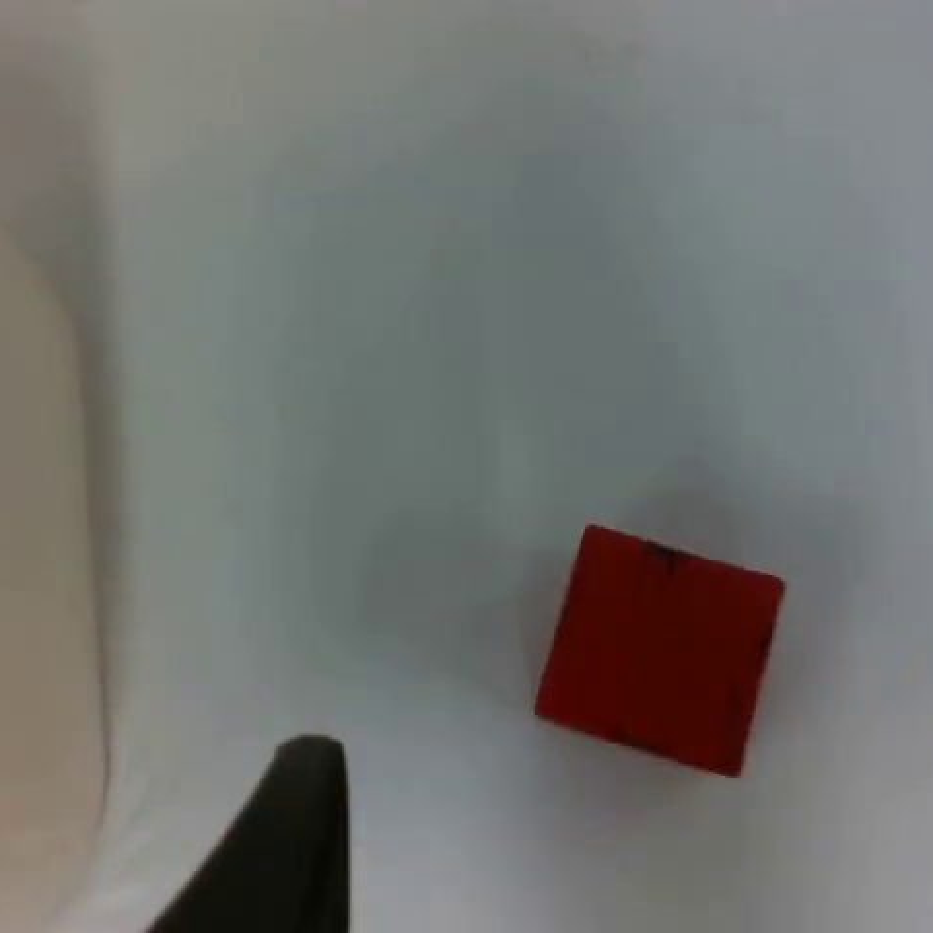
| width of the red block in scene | 4.8 cm |
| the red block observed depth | 28.1 cm |
